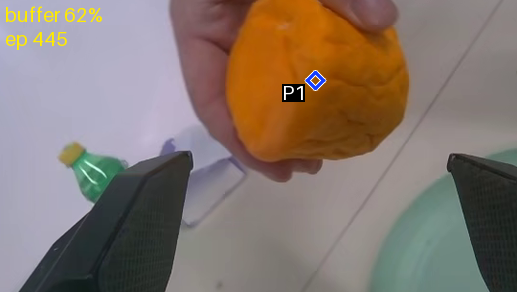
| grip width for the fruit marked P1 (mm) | 68 |
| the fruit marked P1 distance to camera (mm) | 111 |
